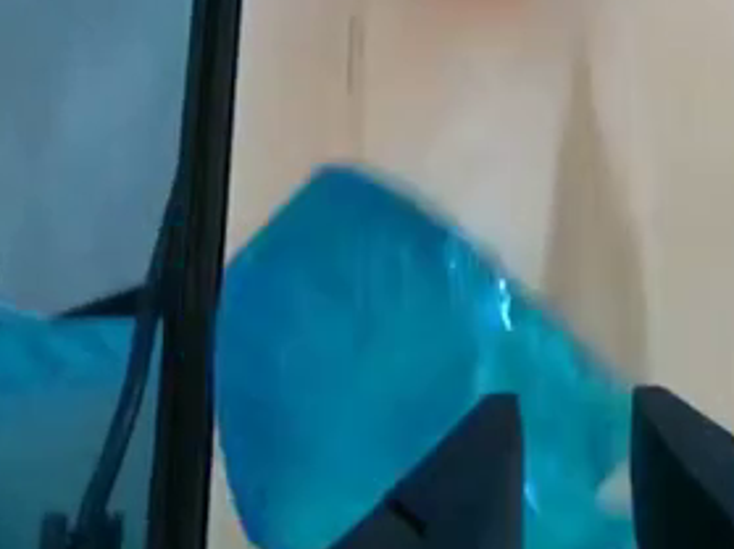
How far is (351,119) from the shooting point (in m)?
0.276

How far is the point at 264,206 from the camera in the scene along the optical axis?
0.284 metres

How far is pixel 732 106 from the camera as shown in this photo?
0.213 m

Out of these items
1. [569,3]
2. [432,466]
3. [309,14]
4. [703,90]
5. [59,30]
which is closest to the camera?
[432,466]

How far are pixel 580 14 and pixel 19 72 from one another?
1739 mm

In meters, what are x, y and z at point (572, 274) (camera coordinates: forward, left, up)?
(0.223, -0.055, 0.000)

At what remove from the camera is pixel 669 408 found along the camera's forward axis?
0.094 meters

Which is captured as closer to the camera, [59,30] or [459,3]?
[459,3]

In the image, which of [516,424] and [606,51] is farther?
[606,51]

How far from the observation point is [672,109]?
8.72 inches

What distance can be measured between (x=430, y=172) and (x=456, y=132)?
0.014m

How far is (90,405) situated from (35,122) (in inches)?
55.69

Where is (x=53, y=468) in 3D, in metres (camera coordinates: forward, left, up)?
(0.426, 0.144, -0.092)

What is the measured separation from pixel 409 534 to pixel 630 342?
155mm

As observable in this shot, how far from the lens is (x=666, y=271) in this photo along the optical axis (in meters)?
0.209

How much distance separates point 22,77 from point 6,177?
215 millimetres

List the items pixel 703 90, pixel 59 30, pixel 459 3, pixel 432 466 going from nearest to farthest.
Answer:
pixel 432 466, pixel 703 90, pixel 459 3, pixel 59 30

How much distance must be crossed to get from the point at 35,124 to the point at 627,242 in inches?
65.65

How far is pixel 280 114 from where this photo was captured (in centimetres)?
29.3

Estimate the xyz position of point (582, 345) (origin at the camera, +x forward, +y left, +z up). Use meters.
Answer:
(0.215, -0.056, -0.018)

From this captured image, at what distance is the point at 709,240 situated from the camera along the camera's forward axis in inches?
8.11

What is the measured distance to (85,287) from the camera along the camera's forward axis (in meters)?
1.515
